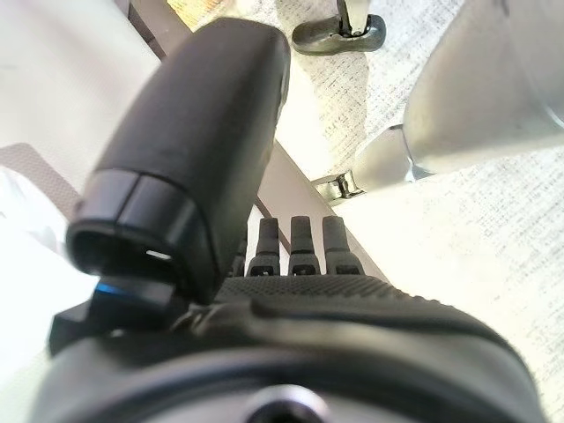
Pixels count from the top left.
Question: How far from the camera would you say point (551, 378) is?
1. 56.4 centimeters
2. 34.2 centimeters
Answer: 1

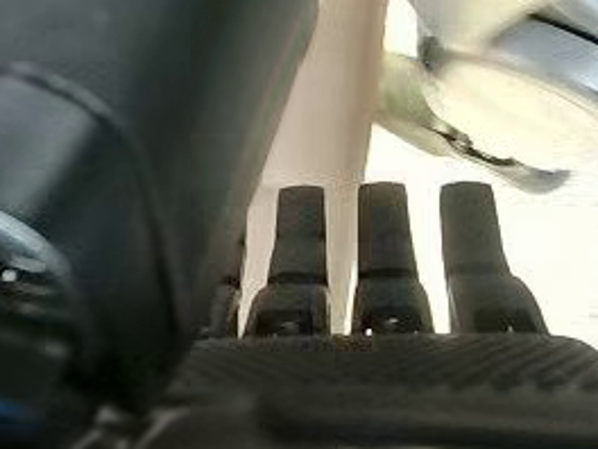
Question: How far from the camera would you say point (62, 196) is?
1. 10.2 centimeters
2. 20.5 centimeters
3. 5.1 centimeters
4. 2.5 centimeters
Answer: 3

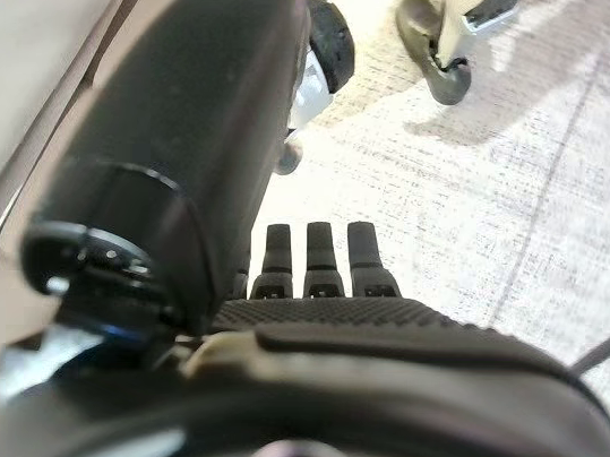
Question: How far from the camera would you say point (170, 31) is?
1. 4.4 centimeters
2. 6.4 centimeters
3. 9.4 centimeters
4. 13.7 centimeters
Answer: 2

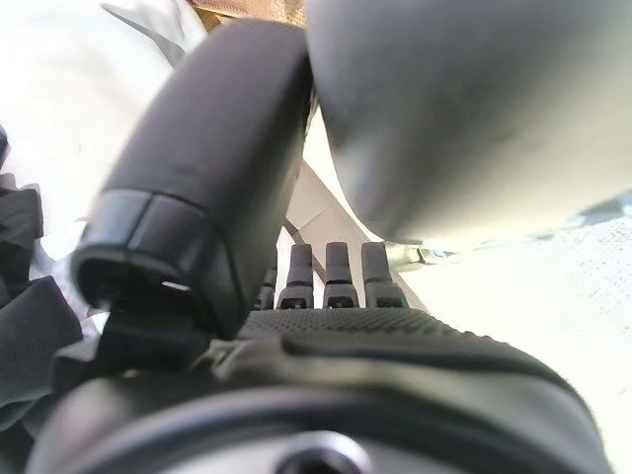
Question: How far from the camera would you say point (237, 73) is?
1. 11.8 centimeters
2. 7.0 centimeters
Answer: 2

